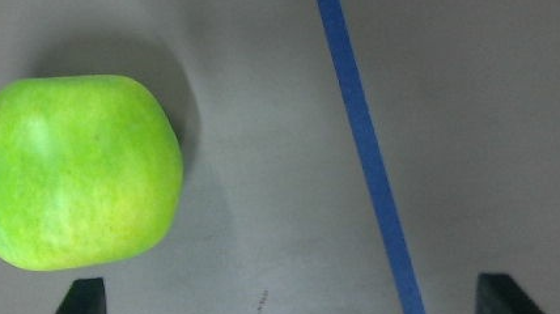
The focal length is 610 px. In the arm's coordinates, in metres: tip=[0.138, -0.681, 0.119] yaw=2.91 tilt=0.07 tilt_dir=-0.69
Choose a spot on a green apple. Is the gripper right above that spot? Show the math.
Green apple: at (75, 157)
Where the gripper would land: (286, 174)
Offset right in the picture ≈ -0.072 m
Offset up in the picture ≈ 0.025 m
Picture right, in the arm's axes = (cos(yaw), sin(yaw)) = (cos(2.91), sin(2.91)) = (-0.973, 0.230)
Picture up, in the arm's axes = (-sin(yaw), cos(yaw)) = (-0.230, -0.973)
Move = offset right * picture right + offset up * picture up = -0.072 * (-0.973, 0.230) + 0.025 * (-0.230, -0.973) = (0.064, -0.041) m
New position = tip + move = (0.138, -0.681) + (0.064, -0.041) = (0.202, -0.722) m
Distance to move = sqrt(0.064^2 + (-0.041)^2) = 0.076 m
Lined up (within 0.02 m)? 0.076 >= 0.02, so no
